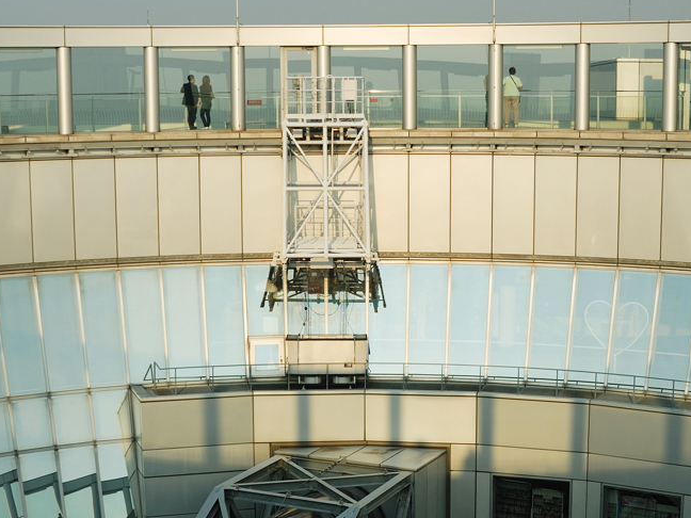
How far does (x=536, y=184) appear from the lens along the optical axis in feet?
86.0

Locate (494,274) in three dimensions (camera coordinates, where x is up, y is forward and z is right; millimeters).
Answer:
(-391, 26528, 3732)

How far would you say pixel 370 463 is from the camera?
2317cm

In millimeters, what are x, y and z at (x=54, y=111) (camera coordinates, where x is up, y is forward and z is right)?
(3695, 26239, -7272)

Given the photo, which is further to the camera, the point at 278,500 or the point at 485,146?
the point at 485,146

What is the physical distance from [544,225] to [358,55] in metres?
6.40

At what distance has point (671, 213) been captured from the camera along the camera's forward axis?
83.2 feet

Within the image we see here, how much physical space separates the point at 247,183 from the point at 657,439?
37.5 ft

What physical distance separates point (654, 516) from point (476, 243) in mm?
7719

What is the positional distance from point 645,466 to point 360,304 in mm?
7867

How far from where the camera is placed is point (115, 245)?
84.6ft

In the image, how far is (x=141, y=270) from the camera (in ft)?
85.3

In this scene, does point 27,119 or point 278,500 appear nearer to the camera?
point 278,500

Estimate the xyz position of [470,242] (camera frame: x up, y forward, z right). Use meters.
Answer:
(0.41, 26.48, 3.14)

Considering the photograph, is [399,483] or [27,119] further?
[27,119]

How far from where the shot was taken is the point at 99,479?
24.9 m

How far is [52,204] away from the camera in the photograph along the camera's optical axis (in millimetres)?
25297

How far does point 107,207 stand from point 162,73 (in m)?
3.83

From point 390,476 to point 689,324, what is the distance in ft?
26.9

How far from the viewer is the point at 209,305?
26.2 m

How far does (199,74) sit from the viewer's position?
26919 millimetres
